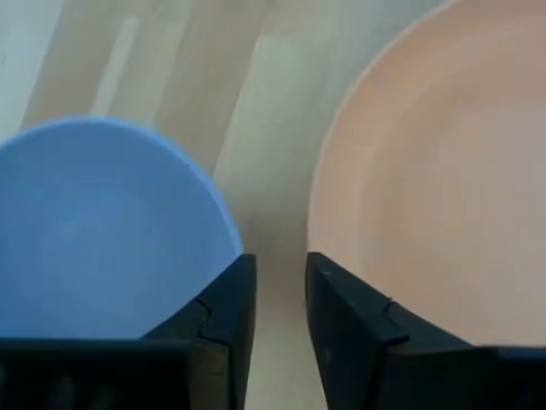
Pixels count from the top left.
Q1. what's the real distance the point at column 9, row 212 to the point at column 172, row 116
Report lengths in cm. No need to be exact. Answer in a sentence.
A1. The straight-line distance between the point at column 9, row 212 and the point at column 172, row 116 is 10 cm.

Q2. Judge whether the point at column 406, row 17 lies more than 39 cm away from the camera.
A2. no

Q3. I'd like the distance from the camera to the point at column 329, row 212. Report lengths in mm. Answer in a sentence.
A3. The range from the camera to the point at column 329, row 212 is 200 mm.

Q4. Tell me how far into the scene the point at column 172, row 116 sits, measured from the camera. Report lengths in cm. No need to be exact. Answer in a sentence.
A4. The point at column 172, row 116 has a depth from the camera of 22 cm.

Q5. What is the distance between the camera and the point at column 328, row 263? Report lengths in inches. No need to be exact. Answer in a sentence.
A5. The range from the camera to the point at column 328, row 263 is 4 in.

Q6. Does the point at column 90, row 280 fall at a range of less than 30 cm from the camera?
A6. yes

